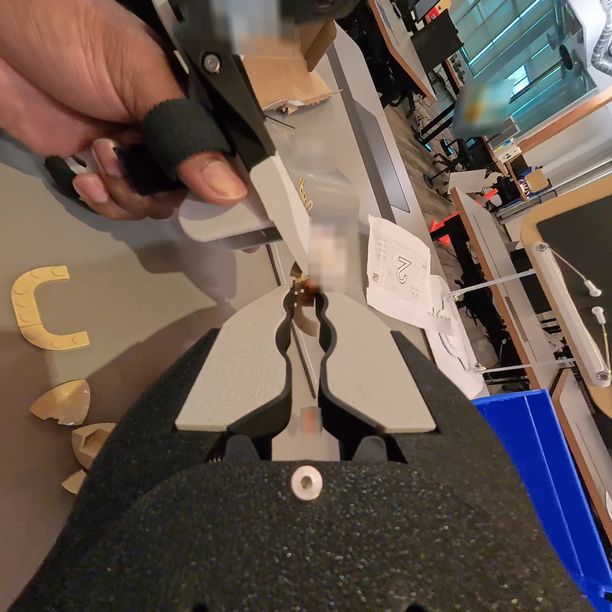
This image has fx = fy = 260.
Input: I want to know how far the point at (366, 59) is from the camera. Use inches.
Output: Close to 79.6 in.
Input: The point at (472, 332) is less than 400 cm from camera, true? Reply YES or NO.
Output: YES
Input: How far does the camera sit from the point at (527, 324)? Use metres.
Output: It's roughly 1.519 m from the lens.
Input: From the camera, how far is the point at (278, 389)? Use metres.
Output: Its depth is about 0.072 m.
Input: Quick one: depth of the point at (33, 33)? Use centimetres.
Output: About 9.3 cm from the camera.
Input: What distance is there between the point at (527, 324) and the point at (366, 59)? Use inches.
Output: Looks like 89.4 in.
